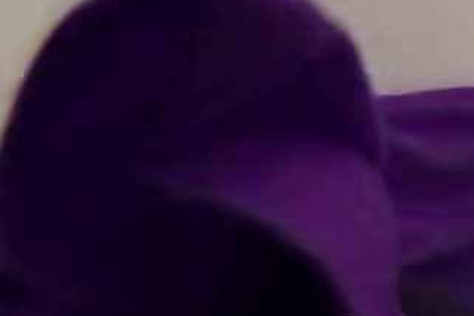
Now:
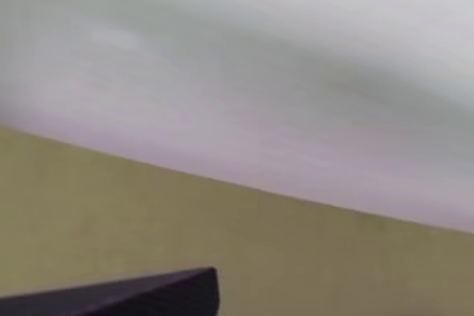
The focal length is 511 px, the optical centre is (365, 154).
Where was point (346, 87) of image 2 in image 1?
out of view
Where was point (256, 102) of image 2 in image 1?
out of view
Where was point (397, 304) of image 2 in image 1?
out of view
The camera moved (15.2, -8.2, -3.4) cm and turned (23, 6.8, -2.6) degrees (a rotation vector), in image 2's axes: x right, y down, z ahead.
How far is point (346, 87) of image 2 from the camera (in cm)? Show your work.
In image 1: out of view, so can't triangulate
Depth: about 49.7 cm
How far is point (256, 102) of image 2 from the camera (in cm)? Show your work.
In image 1: out of view, so can't triangulate
Depth: about 49.8 cm
